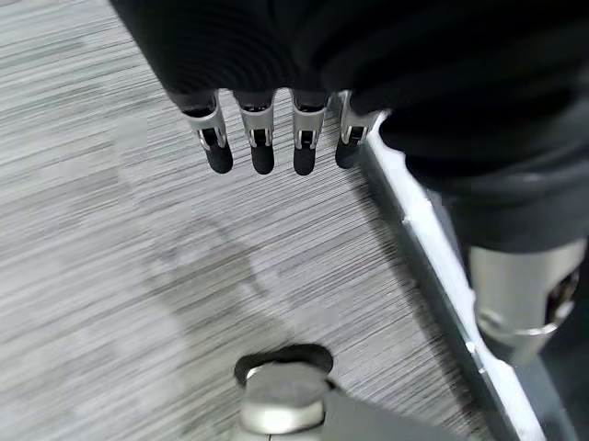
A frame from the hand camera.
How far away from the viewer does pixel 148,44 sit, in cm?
6.6
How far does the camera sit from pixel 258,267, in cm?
60.0
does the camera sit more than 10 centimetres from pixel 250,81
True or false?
False.
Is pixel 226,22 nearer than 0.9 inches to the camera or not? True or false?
False.
